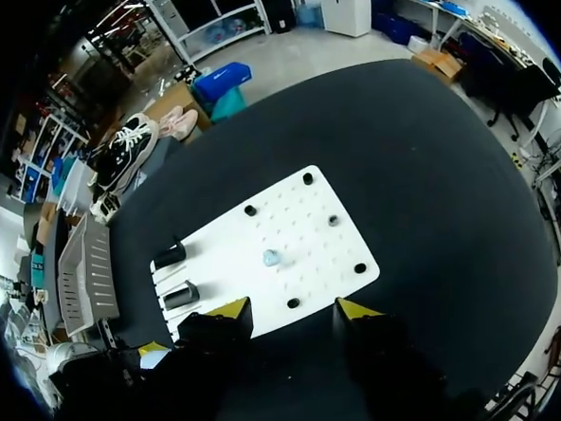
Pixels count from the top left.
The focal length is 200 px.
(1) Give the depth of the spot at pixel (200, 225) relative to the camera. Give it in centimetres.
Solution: 27 centimetres
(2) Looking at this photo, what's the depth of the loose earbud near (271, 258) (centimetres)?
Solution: 19 centimetres
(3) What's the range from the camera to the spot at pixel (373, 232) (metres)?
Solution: 0.21 metres
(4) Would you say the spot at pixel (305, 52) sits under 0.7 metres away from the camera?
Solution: no
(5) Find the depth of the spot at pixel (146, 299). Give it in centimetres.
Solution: 26 centimetres
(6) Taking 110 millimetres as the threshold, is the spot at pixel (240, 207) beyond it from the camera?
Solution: yes
